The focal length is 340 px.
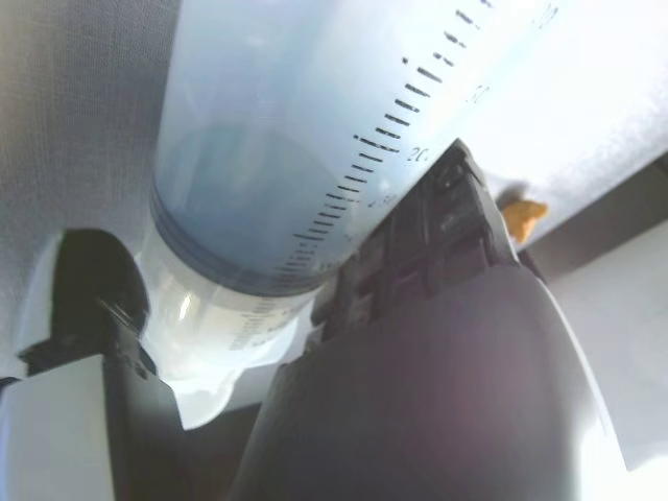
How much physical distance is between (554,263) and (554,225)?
0.427ft

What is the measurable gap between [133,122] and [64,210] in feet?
0.179

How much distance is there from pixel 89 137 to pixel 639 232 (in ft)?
1.785

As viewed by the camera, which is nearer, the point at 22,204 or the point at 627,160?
the point at 22,204

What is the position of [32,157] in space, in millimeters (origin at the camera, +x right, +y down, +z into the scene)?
(-115, -39, 119)

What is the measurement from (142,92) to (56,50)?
24mm

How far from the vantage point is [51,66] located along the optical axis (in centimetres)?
9.9

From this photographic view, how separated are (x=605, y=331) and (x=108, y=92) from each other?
0.570 m

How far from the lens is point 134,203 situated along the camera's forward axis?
152 mm

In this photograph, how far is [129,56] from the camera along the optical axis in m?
0.104

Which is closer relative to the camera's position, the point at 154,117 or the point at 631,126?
the point at 154,117

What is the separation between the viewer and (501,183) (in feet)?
0.804

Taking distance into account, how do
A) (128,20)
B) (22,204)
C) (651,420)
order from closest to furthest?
(128,20) → (22,204) → (651,420)

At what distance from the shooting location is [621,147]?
0.266 meters

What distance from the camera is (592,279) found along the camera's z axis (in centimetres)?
47.6

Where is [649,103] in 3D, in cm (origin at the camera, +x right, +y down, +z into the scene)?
(19.6, -10.9, 22.6)

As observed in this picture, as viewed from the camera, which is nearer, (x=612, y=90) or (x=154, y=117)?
(x=154, y=117)

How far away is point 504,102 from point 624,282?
0.397 metres

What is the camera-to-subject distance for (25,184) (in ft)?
0.413

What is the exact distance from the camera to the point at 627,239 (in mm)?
438

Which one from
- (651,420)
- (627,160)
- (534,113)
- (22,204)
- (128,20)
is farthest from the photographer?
(651,420)

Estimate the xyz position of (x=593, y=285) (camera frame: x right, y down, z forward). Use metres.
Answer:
(0.327, 0.026, 0.475)

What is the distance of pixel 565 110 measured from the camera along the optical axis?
0.656 feet
